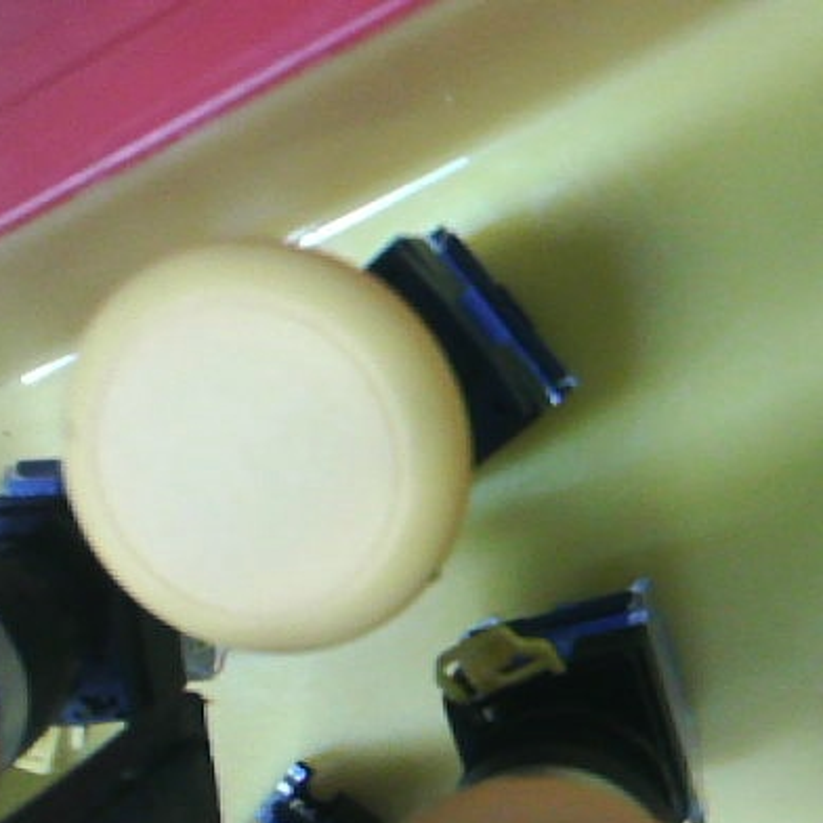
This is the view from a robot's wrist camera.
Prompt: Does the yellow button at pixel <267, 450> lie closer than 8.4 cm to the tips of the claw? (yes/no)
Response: Yes

